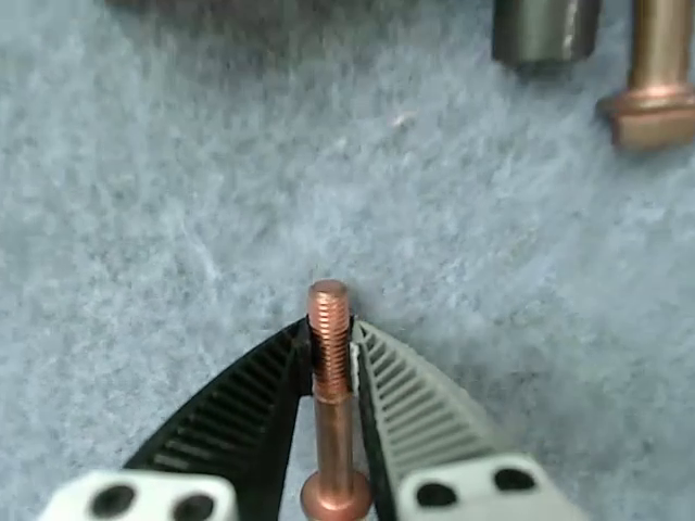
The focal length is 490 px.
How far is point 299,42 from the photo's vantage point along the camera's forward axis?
0.329 ft

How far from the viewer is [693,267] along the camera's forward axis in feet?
0.39

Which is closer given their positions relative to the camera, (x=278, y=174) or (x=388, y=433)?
(x=388, y=433)

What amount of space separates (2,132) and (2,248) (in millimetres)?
30

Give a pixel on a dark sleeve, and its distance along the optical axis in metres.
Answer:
(545,26), 0.084 metres

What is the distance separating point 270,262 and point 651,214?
0.09 meters

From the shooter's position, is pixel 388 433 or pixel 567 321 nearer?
pixel 388 433

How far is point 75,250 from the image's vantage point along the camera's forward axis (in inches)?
4.82

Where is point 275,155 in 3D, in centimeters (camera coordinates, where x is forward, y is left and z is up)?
(11.1, 1.6, 2.4)

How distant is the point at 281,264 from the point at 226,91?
0.04 m

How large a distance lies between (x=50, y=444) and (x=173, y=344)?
5.9 cm

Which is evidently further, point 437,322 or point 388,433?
point 437,322

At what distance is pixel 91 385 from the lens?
0.463 feet

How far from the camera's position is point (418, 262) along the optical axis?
12.1 centimetres

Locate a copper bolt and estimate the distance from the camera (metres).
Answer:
(331,370), 0.120 metres

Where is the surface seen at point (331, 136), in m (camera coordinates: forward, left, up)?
(0.108, 0.003, 0.027)

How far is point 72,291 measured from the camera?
128 millimetres

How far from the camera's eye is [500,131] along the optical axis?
0.11m

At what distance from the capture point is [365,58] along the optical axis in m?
0.10
